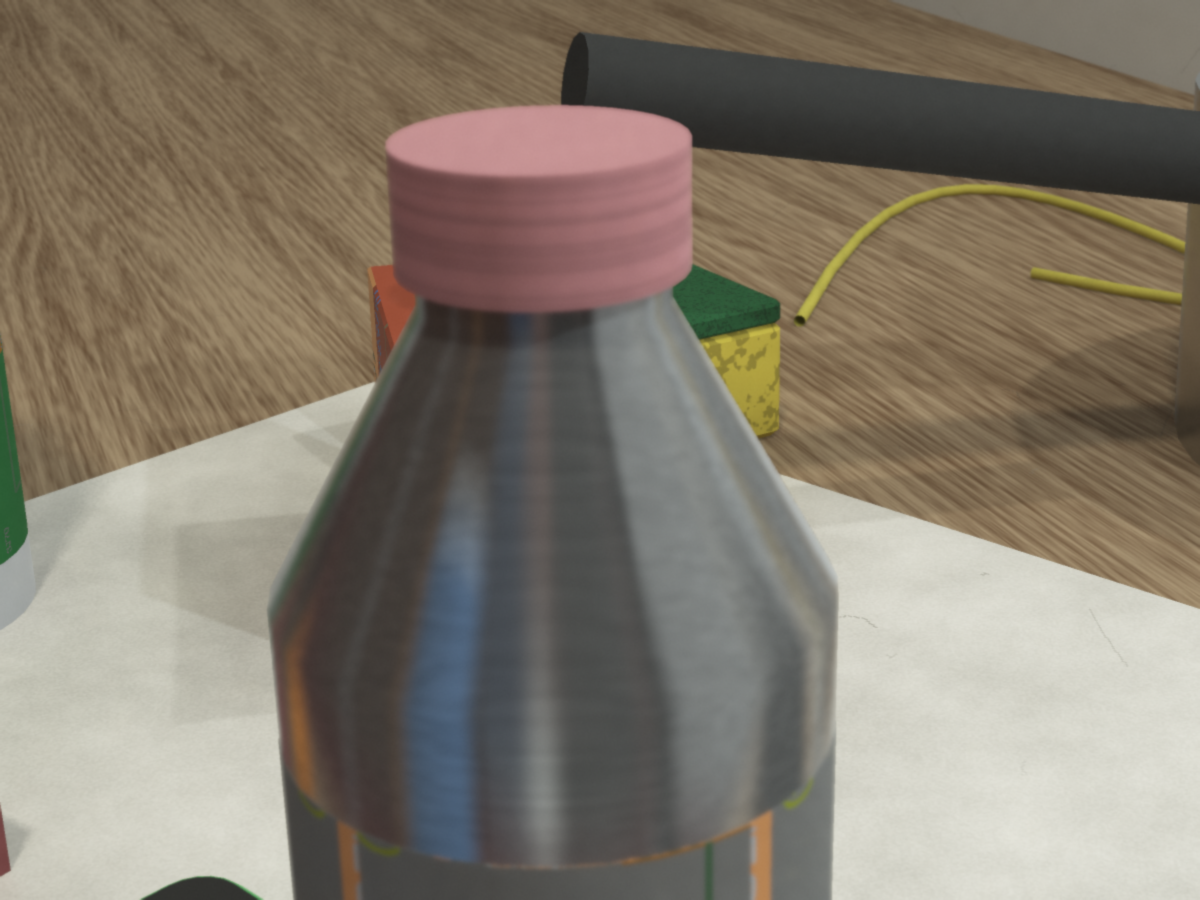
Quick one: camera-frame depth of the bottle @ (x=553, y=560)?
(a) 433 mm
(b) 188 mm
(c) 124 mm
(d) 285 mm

b

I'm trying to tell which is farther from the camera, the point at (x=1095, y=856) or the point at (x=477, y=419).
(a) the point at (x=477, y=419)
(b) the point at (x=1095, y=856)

b

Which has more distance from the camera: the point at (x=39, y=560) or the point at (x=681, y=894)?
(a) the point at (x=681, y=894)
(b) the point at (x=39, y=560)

b

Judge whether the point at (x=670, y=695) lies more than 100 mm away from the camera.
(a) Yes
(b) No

a

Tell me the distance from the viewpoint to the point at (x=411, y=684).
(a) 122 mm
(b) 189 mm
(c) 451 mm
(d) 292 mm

b

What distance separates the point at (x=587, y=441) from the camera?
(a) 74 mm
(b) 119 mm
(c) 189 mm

c

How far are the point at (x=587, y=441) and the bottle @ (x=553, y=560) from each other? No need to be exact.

12 mm.

